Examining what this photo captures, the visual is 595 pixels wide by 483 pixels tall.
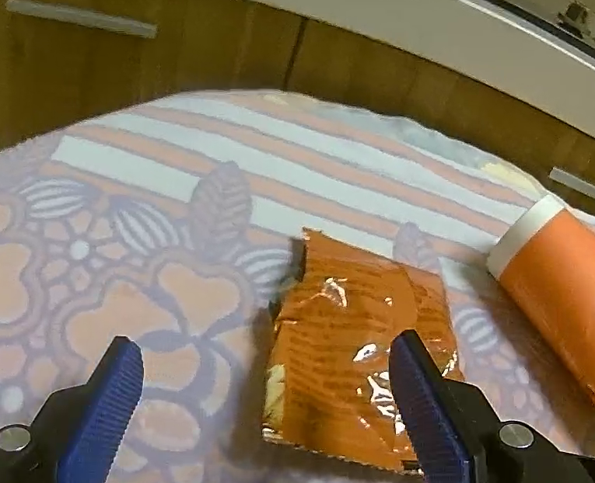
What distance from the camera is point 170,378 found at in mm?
150

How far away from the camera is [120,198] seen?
7.78 inches

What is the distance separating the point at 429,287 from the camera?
7.96 inches

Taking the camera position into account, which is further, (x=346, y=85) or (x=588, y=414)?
(x=346, y=85)

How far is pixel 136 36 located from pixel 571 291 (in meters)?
0.339

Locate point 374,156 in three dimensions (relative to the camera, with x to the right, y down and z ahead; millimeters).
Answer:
(46, -51, 281)

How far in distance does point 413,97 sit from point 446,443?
30.5 cm

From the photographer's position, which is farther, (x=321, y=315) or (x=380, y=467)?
(x=321, y=315)

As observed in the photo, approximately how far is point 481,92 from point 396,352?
10.94 inches

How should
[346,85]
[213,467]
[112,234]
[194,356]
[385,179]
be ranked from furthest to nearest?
1. [346,85]
2. [385,179]
3. [112,234]
4. [194,356]
5. [213,467]

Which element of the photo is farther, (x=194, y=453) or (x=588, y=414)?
(x=588, y=414)

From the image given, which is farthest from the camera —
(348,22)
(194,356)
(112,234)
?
(348,22)

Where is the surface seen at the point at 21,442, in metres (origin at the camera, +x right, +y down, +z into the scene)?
(-0.049, 0.037, 0.070)

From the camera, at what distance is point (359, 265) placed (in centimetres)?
18.8

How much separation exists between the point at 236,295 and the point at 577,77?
0.971 ft

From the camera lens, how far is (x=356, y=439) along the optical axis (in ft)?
0.462

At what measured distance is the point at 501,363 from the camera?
19.9cm

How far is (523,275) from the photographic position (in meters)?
0.214

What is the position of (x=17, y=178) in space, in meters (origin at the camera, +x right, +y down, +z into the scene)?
(-0.124, -0.027, 0.185)

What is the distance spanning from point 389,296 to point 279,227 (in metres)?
0.064

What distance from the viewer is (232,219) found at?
21.0cm

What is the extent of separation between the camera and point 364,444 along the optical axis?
14.1 cm

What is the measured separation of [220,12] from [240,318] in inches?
9.50
